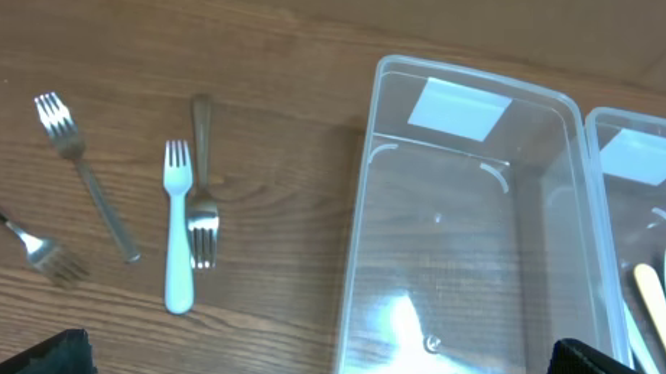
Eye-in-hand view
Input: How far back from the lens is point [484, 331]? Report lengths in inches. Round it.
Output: 16 inches.
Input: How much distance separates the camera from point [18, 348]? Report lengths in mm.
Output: 333 millimetres.
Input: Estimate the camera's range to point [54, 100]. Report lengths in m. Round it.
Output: 0.43 metres.
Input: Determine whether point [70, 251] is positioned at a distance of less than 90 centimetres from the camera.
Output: Yes.
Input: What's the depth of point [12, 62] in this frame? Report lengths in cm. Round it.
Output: 46 centimetres.
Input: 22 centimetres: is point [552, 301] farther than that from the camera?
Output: Yes.
